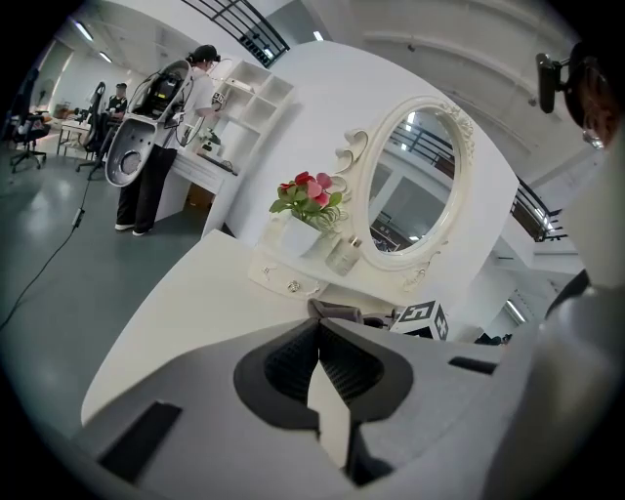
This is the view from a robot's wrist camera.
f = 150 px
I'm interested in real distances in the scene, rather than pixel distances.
From point (229, 308) to point (290, 170) it is 1.42 metres.
From point (275, 147) to point (203, 268) it is 1.62 metres.
From point (317, 381) to point (246, 215) it is 1.71 metres.
